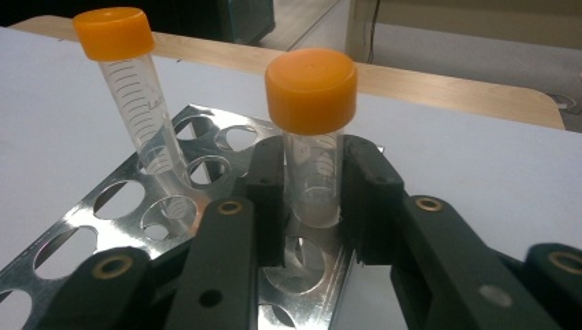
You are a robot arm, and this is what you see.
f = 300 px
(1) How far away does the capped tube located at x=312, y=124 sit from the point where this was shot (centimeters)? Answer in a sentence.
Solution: The capped tube located at x=312, y=124 has a depth from the camera of 6.1 centimetres.
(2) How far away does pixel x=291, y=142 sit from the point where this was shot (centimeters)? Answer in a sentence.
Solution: Pixel x=291, y=142 has a depth from the camera of 7.3 centimetres.
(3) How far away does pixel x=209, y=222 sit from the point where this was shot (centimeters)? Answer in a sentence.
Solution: Pixel x=209, y=222 has a depth from the camera of 6.7 centimetres.
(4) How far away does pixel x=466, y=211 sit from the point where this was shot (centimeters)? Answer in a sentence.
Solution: Pixel x=466, y=211 has a depth from the camera of 19.1 centimetres.
